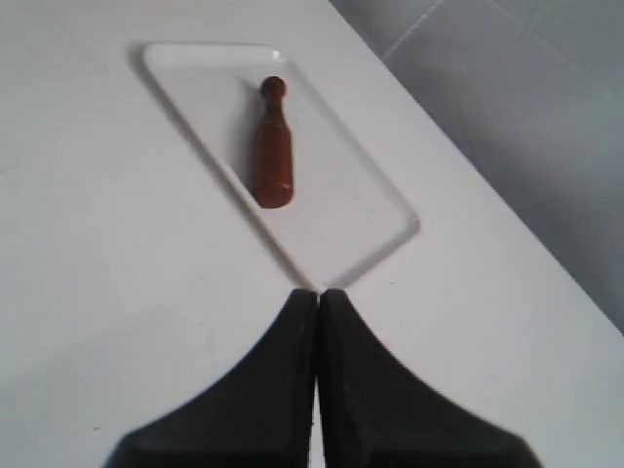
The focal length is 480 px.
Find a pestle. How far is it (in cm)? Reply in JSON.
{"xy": [272, 155], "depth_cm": 36.6}
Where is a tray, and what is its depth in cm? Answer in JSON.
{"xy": [370, 234], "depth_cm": 43.3}
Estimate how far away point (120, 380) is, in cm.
23.4
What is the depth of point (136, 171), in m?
0.316
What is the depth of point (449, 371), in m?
0.385
